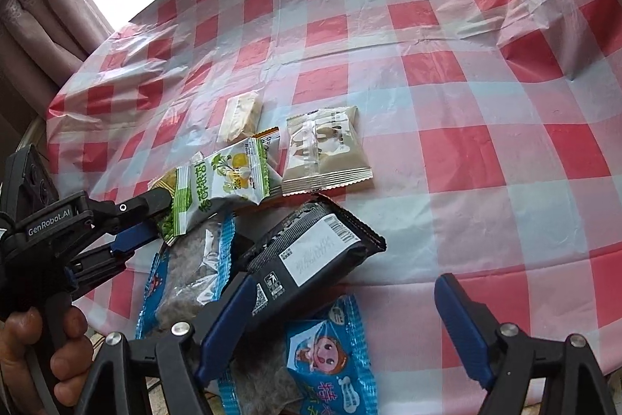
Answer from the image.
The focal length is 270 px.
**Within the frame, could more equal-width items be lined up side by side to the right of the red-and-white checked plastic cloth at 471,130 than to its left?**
No

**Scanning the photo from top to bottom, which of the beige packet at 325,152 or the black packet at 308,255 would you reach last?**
The black packet

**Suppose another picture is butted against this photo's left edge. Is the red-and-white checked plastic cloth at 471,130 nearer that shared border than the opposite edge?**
No

